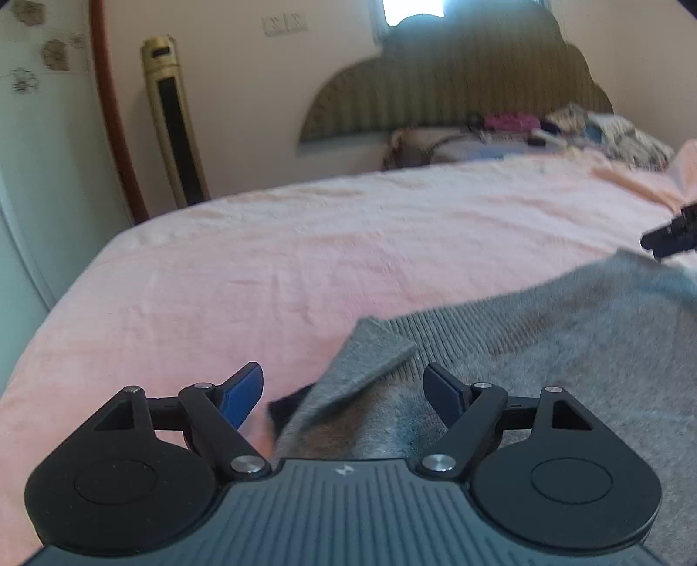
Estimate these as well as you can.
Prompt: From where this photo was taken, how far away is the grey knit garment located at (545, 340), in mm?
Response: I'd estimate 204 millimeters.

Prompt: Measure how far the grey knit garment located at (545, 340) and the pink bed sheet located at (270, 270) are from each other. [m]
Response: approx 0.269 meters

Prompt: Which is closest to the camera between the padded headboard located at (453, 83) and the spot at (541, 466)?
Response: The spot at (541, 466) is closer.

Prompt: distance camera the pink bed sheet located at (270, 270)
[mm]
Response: Approximately 341 millimeters.

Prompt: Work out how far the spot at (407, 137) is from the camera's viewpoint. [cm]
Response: 114.5 centimeters, roughly.

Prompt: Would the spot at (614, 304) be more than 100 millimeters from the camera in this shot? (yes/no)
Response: Yes

